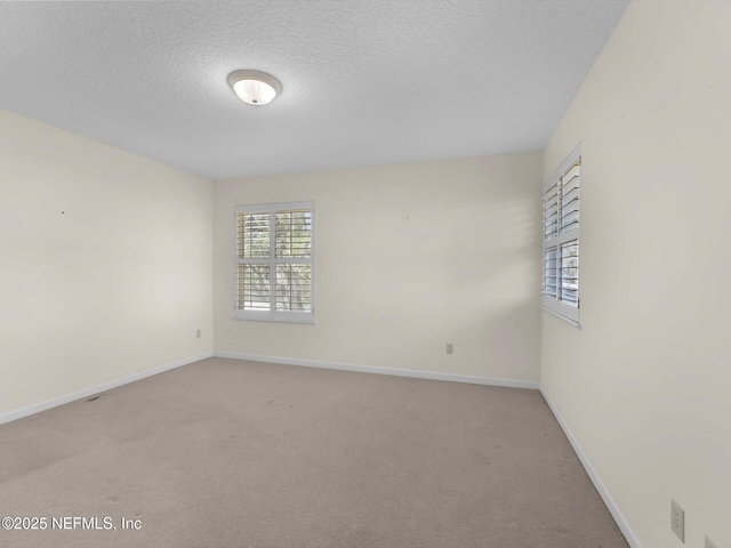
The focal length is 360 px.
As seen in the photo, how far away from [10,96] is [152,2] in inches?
72.6

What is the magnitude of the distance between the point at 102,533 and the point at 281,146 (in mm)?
3225

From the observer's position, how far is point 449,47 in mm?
1994

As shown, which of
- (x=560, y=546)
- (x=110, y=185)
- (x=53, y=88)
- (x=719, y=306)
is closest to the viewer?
(x=719, y=306)

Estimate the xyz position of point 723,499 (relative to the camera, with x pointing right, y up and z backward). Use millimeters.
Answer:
(1048, -660, -1048)

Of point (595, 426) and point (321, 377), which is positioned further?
point (321, 377)

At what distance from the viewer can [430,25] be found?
5.97 ft

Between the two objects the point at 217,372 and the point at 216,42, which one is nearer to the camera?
the point at 216,42

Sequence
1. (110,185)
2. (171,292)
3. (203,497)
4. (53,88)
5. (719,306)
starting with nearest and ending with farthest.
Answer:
(719,306) → (203,497) → (53,88) → (110,185) → (171,292)

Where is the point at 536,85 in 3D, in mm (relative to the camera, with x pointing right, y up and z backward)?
(1155, 1279, -2422)

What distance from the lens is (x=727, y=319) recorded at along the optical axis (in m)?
1.03

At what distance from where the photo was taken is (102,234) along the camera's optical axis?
3.63 metres

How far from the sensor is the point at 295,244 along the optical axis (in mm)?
4684

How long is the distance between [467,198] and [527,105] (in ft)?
4.38

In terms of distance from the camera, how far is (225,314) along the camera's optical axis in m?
5.04

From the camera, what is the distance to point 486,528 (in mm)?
1735

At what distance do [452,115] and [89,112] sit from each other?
291cm

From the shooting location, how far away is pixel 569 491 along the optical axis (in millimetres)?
2020

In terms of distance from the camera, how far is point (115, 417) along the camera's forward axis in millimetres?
3000

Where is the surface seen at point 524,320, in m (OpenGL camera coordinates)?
(1.68, -0.49, -3.79)

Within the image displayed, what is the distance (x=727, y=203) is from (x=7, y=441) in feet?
13.7

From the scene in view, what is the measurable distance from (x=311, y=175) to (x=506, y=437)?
3612 millimetres

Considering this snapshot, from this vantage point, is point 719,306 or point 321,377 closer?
point 719,306
